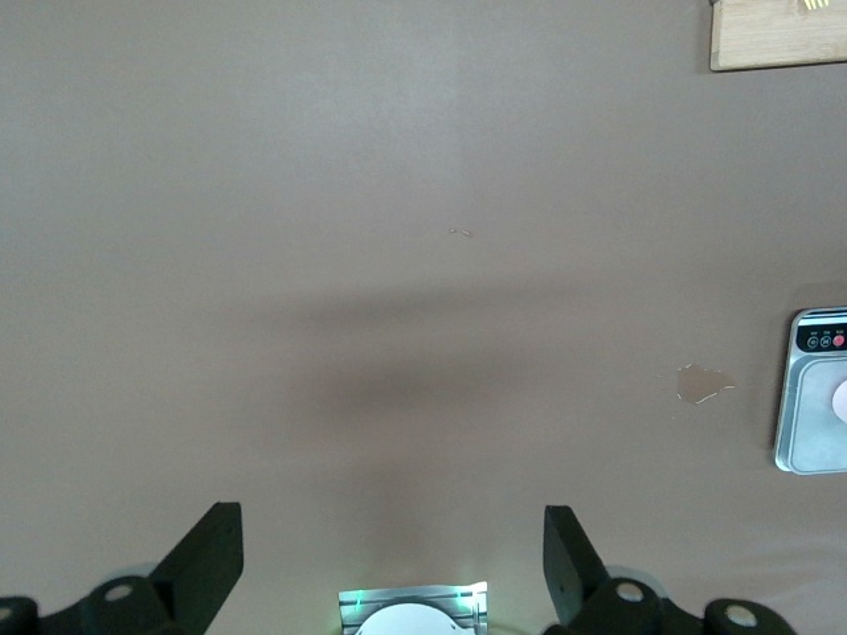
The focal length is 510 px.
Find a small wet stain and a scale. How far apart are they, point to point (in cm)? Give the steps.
Small wet stain: pixel (698, 384), depth ~ 60.1 cm
Scale: pixel (813, 409), depth ~ 57.4 cm
Offset across the image ~ 12.0 cm
Depth offset = 60.1 - 57.4 = 2.7 cm
Distance = sqrt(offset across the image**2 + depth offset**2) = sqrt(12.0**2 + 2.7**2) = 12.3 cm
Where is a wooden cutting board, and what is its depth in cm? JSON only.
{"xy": [757, 33], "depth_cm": 49.6}
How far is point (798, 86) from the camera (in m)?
0.514
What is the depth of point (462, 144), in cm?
52.2
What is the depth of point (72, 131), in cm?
50.9
